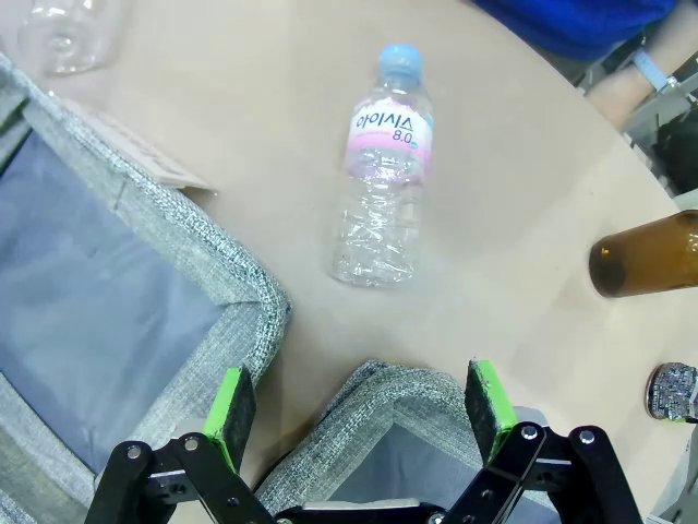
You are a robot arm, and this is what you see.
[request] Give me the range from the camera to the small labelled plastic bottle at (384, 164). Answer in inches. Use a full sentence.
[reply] From where the picture was taken, the small labelled plastic bottle at (384, 164) is about 9 inches away.
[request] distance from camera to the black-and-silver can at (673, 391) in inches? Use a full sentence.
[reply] From where the picture was taken, the black-and-silver can at (673, 391) is about 10 inches away.
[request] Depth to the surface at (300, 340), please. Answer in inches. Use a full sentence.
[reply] The surface at (300, 340) appears at a camera distance of 10 inches.
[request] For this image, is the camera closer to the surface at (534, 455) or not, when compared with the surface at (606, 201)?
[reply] yes
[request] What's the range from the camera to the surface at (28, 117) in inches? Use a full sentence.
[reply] Relative to the camera, the surface at (28, 117) sits at a depth of 9 inches.
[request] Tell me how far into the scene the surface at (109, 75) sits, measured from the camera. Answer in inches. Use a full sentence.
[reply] In this image, the depth of the surface at (109, 75) is roughly 10 inches.
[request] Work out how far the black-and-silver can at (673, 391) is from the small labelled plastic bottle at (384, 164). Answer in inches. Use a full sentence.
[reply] The Euclidean distance from the black-and-silver can at (673, 391) to the small labelled plastic bottle at (384, 164) measures 13 inches.
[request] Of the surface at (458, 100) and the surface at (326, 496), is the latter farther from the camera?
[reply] no
